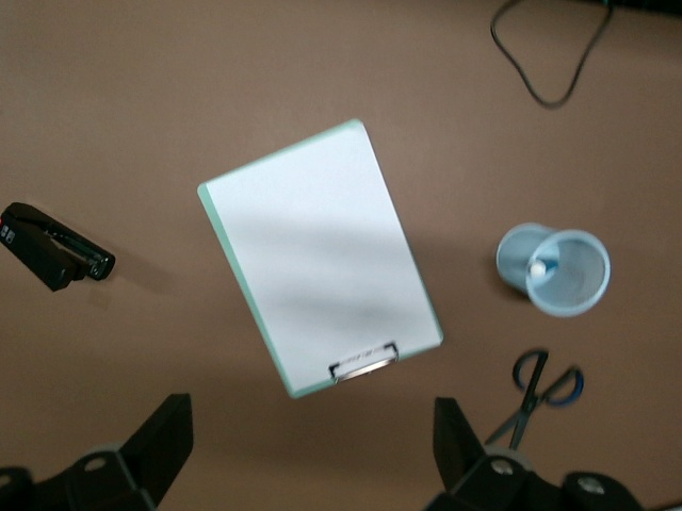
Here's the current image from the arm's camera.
Tell me the distance from the viewpoint to the spot at pixel (97, 225).
A. 0.528 m
B. 0.251 m
A
Estimate the true distance between the spot at pixel (108, 141) and the scissors seen at (545, 396).
A. 3.007 m
B. 0.661 m
C. 0.310 m
D. 1.409 m
B
what is distance of the scissors seen at (545, 396) to the camera
A. 0.556 m
B. 0.258 m
C. 1.200 m
A
How far from the camera would you say the spot at pixel (572, 471) is?
A. 0.229 m
B. 0.577 m
C. 0.144 m
D. 0.363 m
B
the spot at pixel (108, 141) further than 0.3 m from cam
A. Yes
B. No
A
Tell me if the spot at pixel (75, 152) is nearer to the camera than 0.9 m.
A. No
B. Yes
B
